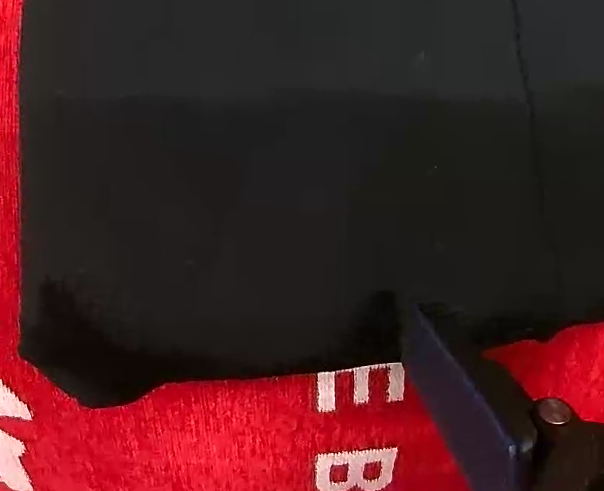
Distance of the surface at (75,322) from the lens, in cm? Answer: 12.5 cm
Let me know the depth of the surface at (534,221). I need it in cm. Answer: 13.2 cm
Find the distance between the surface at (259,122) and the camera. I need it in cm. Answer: 11.5 cm
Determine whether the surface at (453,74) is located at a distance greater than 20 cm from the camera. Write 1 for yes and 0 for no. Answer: 0
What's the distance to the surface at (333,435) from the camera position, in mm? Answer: 209 mm
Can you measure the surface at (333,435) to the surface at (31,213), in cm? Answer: 15.7 cm
